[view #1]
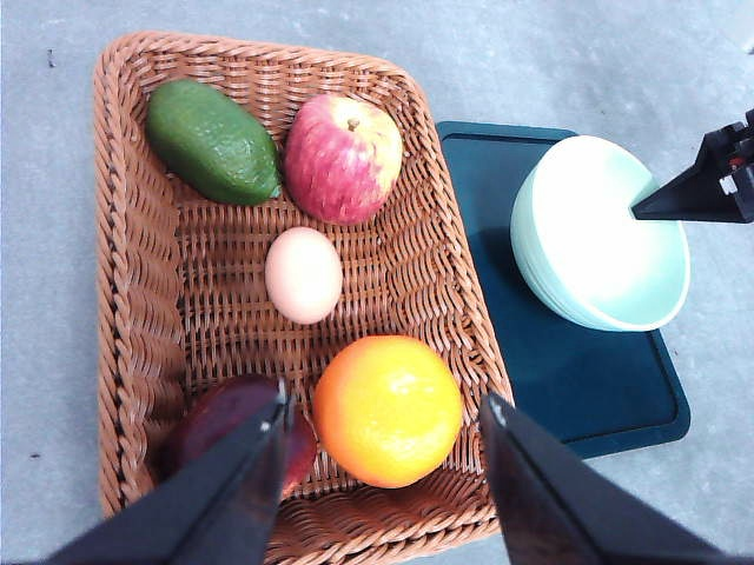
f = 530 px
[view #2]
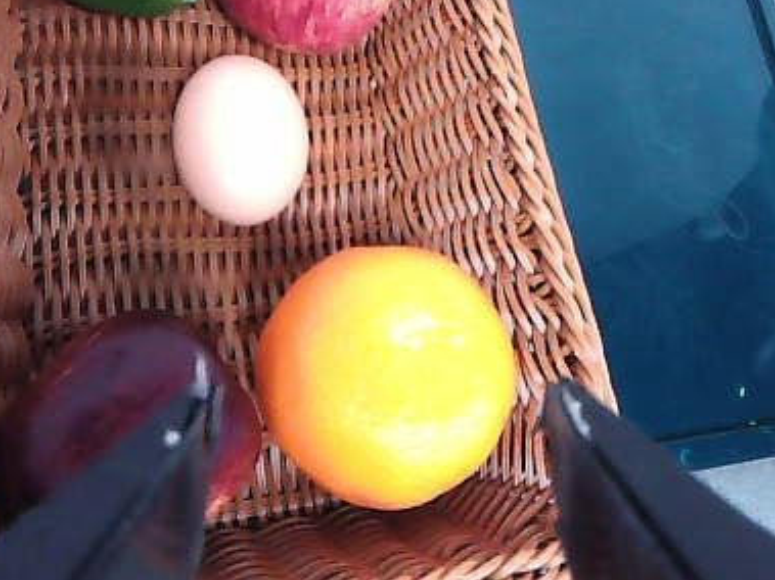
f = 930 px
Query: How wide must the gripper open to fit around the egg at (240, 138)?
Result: 4.3 centimetres
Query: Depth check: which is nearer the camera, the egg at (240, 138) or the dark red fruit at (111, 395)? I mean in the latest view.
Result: Pretty sure it's the dark red fruit.
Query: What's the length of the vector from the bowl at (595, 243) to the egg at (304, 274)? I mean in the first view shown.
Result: Just about 23.7 centimetres.
